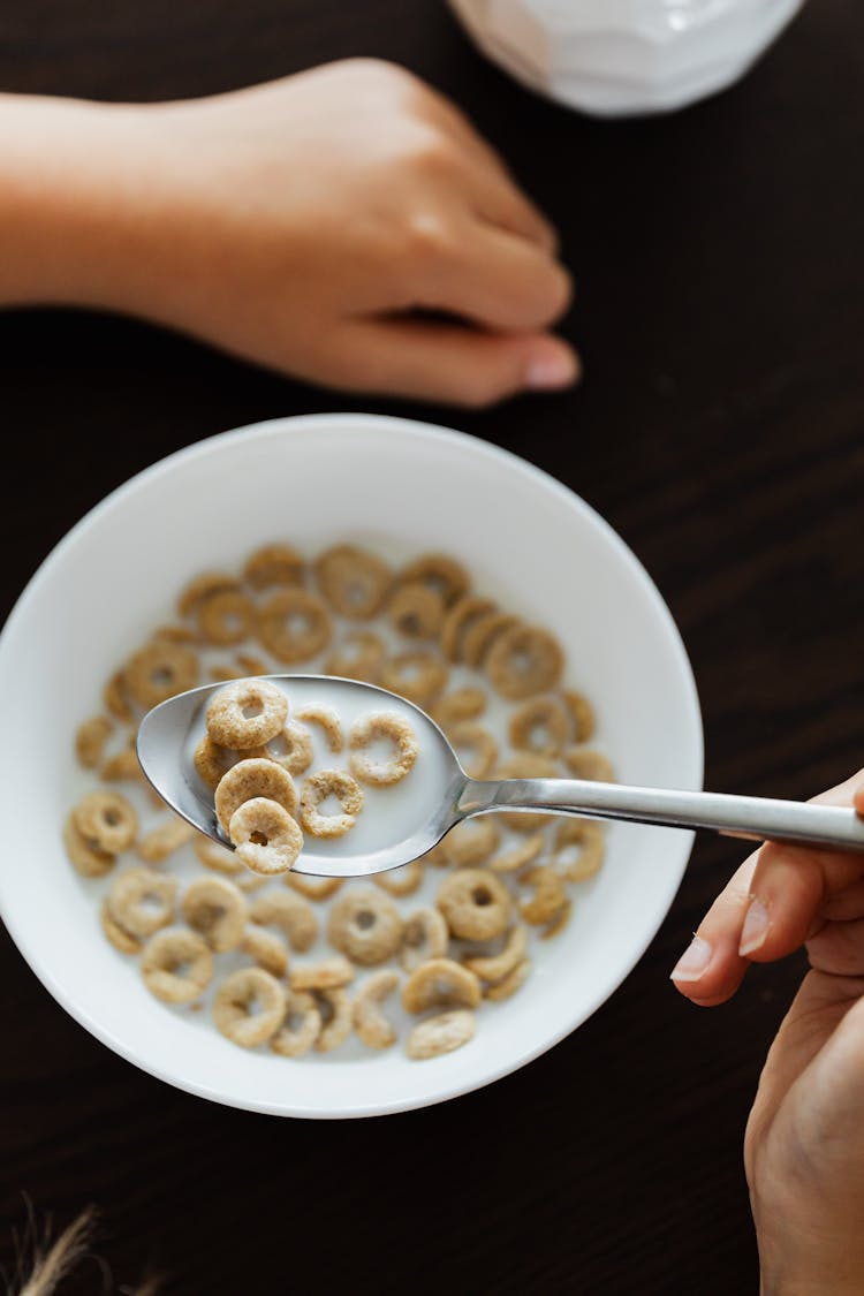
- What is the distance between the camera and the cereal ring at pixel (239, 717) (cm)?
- Around 30.1 centimeters.
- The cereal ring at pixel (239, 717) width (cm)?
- About 1.3 centimeters, judging by the image.
